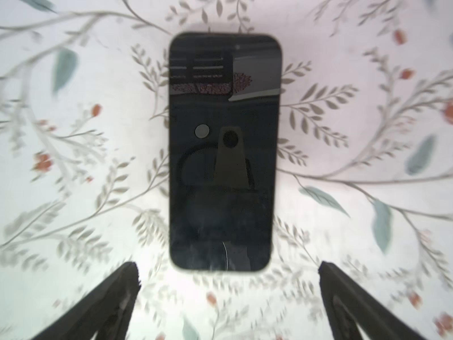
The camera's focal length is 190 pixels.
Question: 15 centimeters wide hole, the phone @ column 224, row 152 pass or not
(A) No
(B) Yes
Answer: B

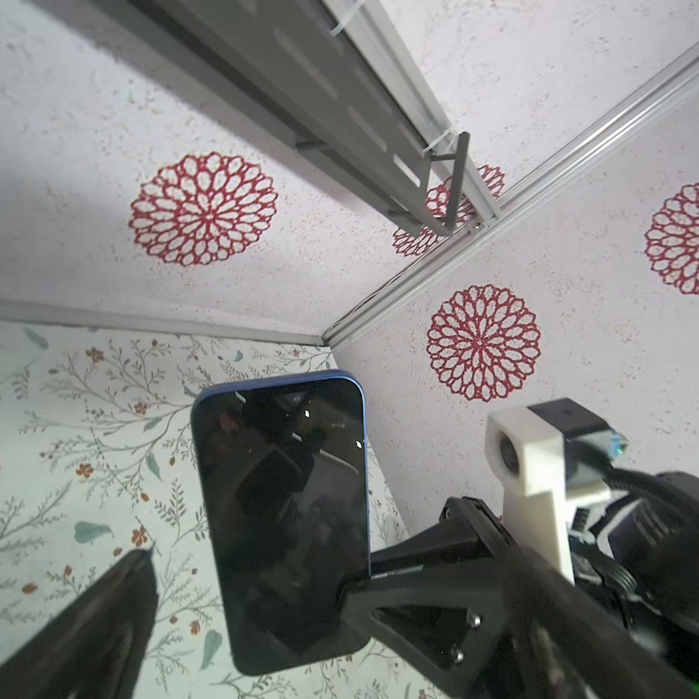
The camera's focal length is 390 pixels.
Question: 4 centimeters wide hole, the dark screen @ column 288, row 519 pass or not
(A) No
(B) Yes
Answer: A

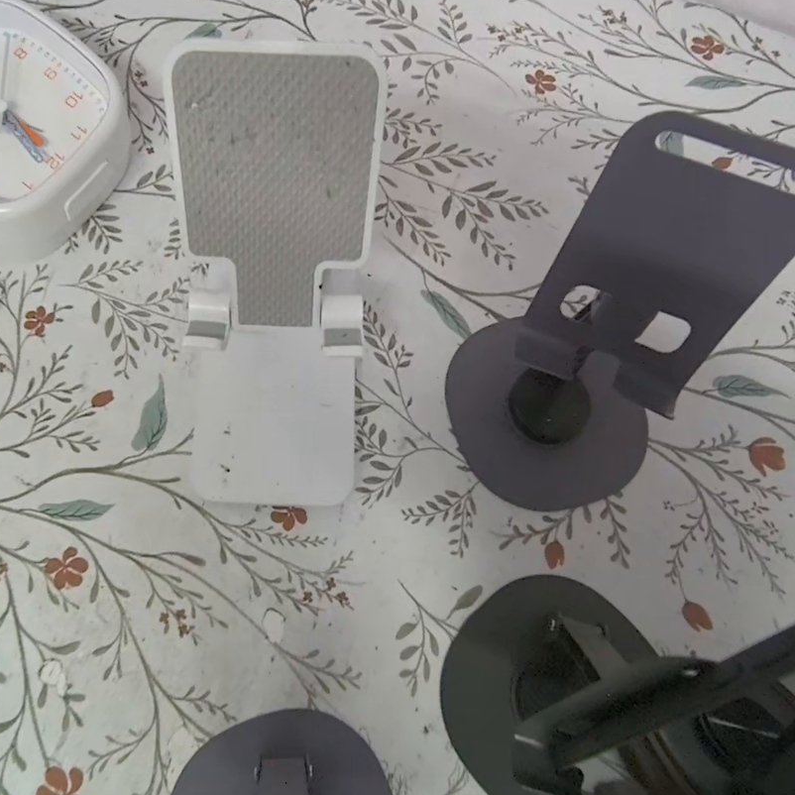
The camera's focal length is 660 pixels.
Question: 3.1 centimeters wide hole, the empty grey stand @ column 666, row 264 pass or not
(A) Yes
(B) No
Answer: B

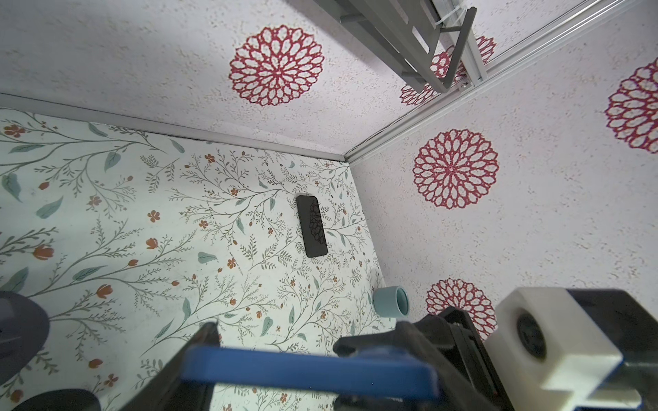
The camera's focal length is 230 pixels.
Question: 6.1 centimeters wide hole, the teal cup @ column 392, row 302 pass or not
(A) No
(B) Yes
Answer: A

